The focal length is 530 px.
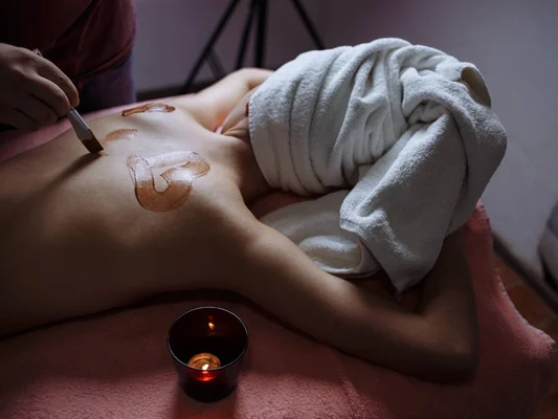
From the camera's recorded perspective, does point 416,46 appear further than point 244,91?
No

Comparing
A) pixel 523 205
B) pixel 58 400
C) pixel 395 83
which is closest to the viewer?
pixel 58 400

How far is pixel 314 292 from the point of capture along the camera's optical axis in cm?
76

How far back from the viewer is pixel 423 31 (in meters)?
1.66

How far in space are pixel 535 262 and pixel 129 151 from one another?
112 cm

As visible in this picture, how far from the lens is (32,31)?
35.7 inches

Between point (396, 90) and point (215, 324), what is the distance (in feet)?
1.60

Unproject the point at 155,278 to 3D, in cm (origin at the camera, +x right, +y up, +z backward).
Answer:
(-18, -10, -77)

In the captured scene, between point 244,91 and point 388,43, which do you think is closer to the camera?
point 388,43

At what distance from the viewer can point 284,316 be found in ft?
2.60

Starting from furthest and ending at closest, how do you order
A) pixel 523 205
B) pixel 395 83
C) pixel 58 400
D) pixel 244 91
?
pixel 523 205 → pixel 244 91 → pixel 395 83 → pixel 58 400

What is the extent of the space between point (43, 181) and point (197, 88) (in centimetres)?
140

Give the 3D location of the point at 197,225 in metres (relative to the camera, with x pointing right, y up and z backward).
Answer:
(-0.12, -0.02, -0.77)

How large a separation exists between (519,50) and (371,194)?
2.46ft

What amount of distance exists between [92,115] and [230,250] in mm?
521

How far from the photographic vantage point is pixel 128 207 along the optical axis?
2.50 feet

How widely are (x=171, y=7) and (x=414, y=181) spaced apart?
1337 mm

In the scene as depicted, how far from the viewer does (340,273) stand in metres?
0.84

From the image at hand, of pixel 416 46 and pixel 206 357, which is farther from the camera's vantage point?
pixel 416 46

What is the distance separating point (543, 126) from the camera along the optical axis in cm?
129

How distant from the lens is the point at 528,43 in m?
1.28

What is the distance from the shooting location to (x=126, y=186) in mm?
779

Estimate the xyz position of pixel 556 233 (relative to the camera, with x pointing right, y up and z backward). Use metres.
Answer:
(0.68, -0.06, -1.32)
